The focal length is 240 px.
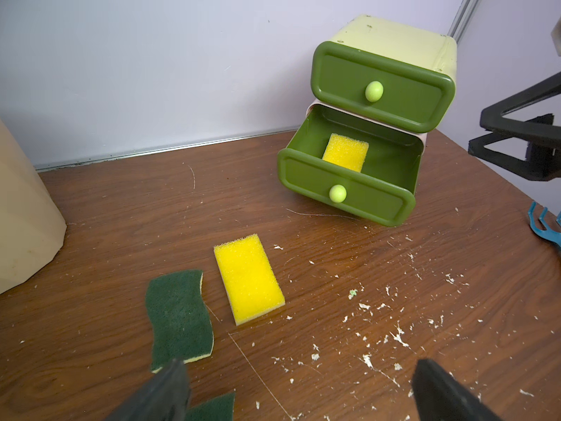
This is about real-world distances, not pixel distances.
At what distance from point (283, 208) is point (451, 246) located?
1.053ft

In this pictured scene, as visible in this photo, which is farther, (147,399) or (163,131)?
(163,131)

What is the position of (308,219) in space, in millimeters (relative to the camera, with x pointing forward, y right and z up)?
(437, 55, -17)

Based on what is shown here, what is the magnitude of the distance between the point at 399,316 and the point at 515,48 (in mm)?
698

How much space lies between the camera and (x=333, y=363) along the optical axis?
0.282 metres

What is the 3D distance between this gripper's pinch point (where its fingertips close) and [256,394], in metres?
0.221

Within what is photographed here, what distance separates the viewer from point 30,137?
470mm

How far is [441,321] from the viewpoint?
321 mm

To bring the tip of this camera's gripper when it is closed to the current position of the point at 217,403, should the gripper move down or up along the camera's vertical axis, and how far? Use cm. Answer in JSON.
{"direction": "down", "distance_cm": 13.4}

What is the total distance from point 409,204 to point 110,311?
1.348 ft

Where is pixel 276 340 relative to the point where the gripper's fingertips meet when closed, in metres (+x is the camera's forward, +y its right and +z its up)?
(0.207, -0.012, -0.102)

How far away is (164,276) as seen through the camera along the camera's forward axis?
33.0 centimetres

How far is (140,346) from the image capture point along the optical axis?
291 mm

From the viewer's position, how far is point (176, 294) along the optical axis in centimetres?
31.2

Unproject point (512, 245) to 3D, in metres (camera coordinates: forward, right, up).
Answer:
(0.427, 0.458, -0.063)

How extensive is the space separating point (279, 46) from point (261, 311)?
0.501 metres

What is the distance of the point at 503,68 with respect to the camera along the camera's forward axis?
59.4 cm

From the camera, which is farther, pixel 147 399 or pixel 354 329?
pixel 354 329

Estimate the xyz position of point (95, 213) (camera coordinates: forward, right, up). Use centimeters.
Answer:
(42.3, -30.8, -0.7)

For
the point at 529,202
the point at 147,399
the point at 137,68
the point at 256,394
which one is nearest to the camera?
the point at 147,399

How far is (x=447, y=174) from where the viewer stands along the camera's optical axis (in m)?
0.560

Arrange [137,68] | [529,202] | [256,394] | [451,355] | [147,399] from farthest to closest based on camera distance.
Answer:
[529,202] → [137,68] → [451,355] → [256,394] → [147,399]

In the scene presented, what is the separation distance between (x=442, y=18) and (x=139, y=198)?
0.864m

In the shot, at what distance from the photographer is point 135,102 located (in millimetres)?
497

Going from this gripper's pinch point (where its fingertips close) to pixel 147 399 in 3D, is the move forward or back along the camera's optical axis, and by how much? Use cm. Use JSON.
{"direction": "back", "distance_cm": 2.1}

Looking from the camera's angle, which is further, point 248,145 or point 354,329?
point 248,145

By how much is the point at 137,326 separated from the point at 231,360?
128mm
